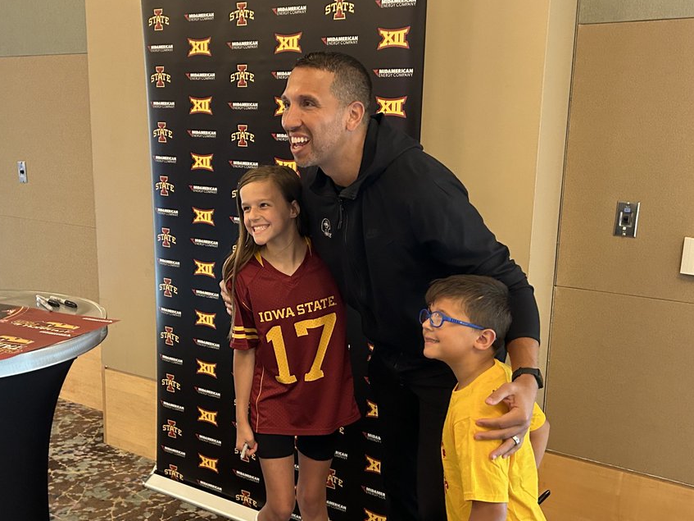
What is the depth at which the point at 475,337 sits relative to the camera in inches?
62.3

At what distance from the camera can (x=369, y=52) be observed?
2.42 meters

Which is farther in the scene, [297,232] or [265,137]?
[265,137]

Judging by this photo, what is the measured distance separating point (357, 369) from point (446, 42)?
1146mm

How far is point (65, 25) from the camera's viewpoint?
3748 millimetres

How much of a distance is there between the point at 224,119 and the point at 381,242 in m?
1.22

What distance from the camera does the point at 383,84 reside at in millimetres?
2403

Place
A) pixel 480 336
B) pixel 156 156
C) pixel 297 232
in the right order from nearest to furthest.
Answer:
pixel 480 336, pixel 297 232, pixel 156 156

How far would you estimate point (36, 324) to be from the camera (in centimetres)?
170

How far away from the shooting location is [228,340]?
2919mm

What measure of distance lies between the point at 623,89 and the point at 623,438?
47.0 inches

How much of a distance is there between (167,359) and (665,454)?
77.9 inches

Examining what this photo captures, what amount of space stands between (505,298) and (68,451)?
270cm

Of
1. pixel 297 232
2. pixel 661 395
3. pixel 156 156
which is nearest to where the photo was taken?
pixel 297 232

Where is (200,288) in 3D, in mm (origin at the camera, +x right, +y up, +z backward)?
(-607, -115, -2976)

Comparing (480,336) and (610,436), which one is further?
(610,436)

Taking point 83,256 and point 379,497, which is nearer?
point 379,497

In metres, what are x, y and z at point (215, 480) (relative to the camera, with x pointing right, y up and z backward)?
(-0.56, -0.94, -3.06)

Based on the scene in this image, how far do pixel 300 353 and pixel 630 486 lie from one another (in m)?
1.35

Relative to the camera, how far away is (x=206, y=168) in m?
2.87

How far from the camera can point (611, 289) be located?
8.42 ft

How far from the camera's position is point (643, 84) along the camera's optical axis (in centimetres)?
243

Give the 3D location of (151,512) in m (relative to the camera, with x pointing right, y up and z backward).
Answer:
(-0.82, -1.06, -2.98)
